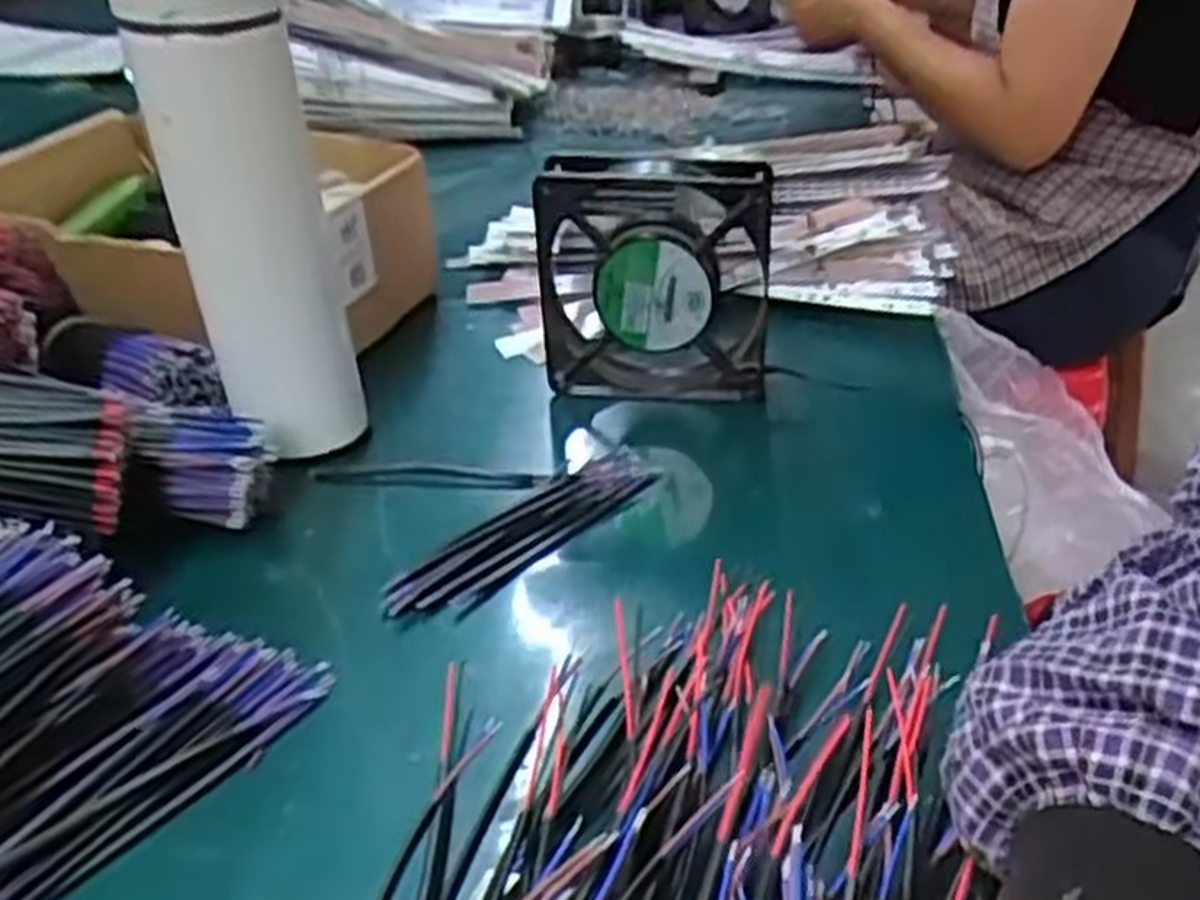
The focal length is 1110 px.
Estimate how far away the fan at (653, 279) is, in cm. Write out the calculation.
Endpoints: (653, 159), (653, 401)
Physical size ~ 13.0 cm
Size in the image = 401 - 159 = 242 px
Depth = focal length * physical size / size in the image = 1110 * 13.0 / 242 = 59.6 cm
